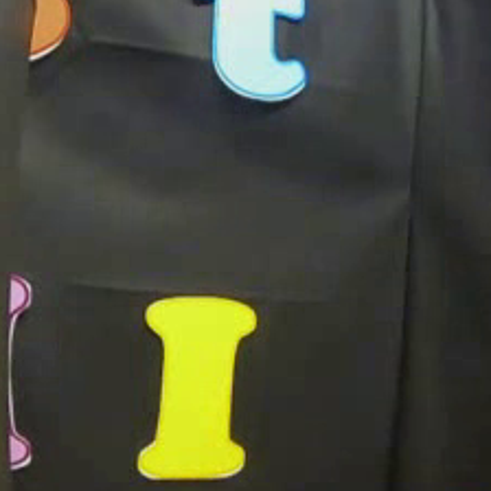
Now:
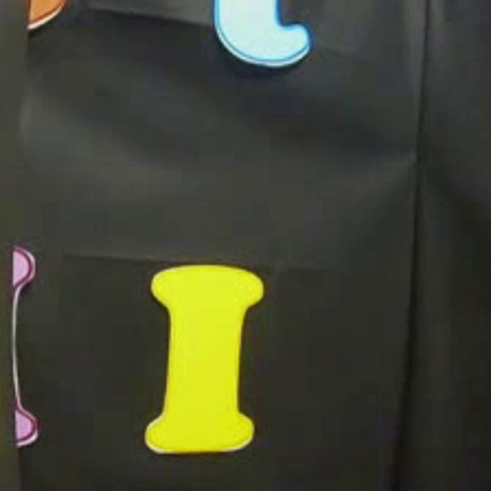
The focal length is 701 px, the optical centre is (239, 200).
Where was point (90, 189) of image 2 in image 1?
[88, 222]
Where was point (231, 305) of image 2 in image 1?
[224, 336]
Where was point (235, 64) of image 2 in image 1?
[232, 99]
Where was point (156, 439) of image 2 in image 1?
[149, 465]
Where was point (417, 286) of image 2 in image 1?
[409, 317]
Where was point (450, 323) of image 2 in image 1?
[441, 354]
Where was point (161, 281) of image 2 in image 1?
[155, 312]
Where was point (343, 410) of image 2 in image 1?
[334, 440]
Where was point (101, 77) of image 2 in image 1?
[100, 111]
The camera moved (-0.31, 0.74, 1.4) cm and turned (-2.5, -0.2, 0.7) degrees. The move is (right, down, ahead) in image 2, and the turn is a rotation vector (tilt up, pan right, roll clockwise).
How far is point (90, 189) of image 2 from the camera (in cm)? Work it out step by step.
Same point in image 1: (88, 222)
Lens distortion: small
Without the rotation = (88, 222) rotated by (2.5, 0.2, -0.7) degrees = (91, 193)
Shift in y = 193 - 189 = 4 px, too small to triangulate
Estimated depth ≈ 94.0 cm
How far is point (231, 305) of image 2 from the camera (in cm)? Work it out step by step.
Same point in image 1: (224, 336)
Lens distortion: too large to triangulate
Estimated depth ≈ 100.4 cm
